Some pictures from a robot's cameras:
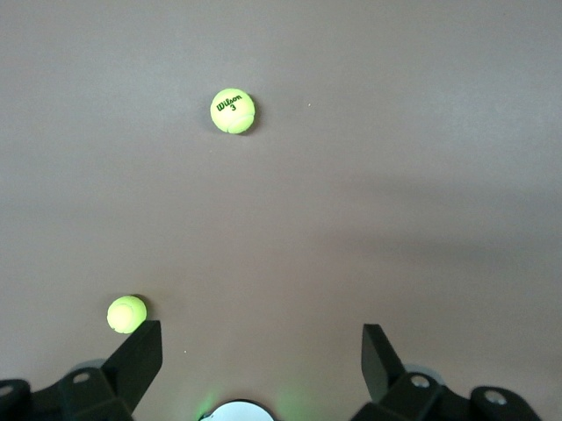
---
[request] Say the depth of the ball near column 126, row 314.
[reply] Looks like 61 cm.
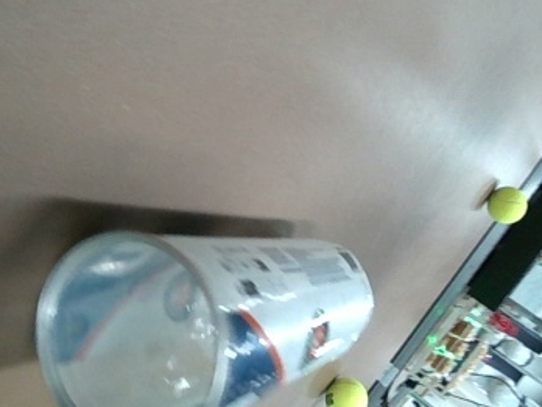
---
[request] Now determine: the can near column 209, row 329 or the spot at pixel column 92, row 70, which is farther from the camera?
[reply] The can near column 209, row 329 is more distant.
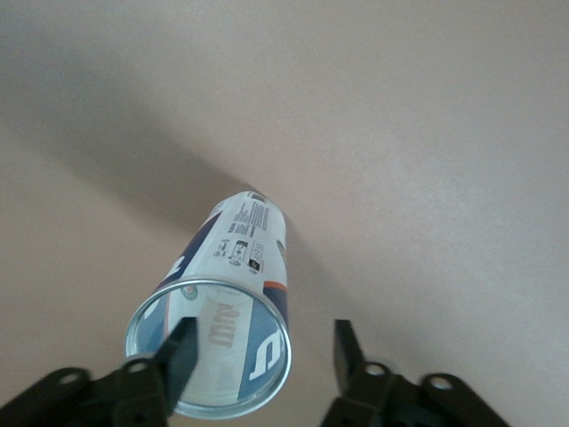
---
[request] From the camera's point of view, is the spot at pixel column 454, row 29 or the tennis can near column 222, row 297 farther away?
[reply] The spot at pixel column 454, row 29.
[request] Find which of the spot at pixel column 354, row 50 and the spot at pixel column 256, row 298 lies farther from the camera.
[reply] The spot at pixel column 354, row 50 is deeper.
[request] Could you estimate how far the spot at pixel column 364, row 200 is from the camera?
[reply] Its depth is about 35 cm.
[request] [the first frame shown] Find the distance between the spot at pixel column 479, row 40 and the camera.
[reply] 53 cm or so.
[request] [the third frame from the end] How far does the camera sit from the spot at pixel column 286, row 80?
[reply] The spot at pixel column 286, row 80 sits about 55 cm away.
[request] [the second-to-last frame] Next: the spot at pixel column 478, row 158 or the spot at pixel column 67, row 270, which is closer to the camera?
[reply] Closer: the spot at pixel column 67, row 270
